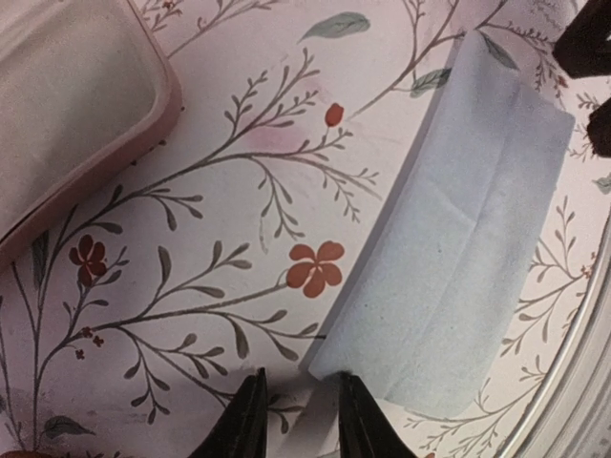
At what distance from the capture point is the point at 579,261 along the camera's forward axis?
0.111 meters

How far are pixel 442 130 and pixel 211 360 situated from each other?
108 mm

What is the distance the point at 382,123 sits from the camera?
0.330ft

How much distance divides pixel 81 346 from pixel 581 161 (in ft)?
0.723

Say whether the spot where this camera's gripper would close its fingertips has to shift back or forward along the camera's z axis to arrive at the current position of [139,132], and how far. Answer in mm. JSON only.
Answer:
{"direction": "back", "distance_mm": 17}

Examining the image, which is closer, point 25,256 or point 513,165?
point 25,256

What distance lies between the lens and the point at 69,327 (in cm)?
8.8

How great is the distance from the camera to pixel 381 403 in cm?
9.9

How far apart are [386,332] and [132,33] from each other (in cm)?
13.3

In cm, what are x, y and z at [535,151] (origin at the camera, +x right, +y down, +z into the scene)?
(9.6, -3.0, 10.8)

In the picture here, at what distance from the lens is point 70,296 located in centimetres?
8.8

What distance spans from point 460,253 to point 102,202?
0.120 metres

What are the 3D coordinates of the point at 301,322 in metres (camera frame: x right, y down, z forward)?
(0.000, 0.030, 0.097)

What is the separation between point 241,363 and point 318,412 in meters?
0.032

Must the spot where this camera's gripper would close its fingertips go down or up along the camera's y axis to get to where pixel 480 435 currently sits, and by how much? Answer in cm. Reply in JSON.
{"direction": "down", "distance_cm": 3.8}

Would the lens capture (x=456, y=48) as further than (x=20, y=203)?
Yes

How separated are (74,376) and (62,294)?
0.100ft

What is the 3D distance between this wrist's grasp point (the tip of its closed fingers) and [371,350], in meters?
0.025

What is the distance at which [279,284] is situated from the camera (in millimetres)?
96

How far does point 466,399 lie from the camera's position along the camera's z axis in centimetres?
10.3

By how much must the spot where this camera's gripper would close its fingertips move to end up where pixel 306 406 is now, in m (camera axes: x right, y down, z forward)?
(0.001, 0.009, 0.003)

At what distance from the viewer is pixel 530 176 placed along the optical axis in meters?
0.108

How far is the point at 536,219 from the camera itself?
0.108m

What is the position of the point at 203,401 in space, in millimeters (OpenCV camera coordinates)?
(-32, 58, 93)
